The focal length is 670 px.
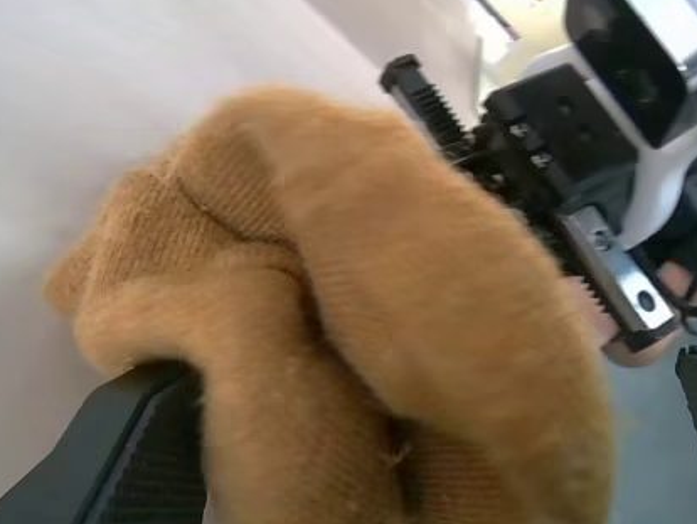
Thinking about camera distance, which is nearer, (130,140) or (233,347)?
(233,347)

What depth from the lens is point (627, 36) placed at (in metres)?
0.125

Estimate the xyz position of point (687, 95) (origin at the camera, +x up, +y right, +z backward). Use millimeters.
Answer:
(30, 61, -117)

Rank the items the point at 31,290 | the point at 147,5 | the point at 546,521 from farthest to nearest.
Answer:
the point at 147,5 > the point at 31,290 > the point at 546,521

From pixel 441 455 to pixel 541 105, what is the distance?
11.6 centimetres

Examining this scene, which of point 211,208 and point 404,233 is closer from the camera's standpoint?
point 404,233

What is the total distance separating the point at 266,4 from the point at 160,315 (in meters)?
0.243

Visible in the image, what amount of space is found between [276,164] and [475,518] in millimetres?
52

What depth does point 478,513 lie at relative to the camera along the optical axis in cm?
7.9

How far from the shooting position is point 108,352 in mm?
98

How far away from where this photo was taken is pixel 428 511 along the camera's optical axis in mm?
85

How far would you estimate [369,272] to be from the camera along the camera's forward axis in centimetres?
7.7

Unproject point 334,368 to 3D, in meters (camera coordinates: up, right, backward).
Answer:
(-0.013, -0.002, -0.081)

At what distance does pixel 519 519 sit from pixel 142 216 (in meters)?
0.073

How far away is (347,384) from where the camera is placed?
0.264ft

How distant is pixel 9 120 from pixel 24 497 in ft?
0.386

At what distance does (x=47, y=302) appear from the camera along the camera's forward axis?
132 millimetres

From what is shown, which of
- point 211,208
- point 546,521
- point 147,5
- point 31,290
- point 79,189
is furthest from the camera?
point 147,5

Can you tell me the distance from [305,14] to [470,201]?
0.274m

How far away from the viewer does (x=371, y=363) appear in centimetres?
7.7

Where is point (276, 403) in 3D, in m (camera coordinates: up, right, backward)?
(-0.017, -0.008, -0.077)

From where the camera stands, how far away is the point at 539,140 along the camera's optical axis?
0.166 metres

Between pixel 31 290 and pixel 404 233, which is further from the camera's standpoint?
pixel 31 290
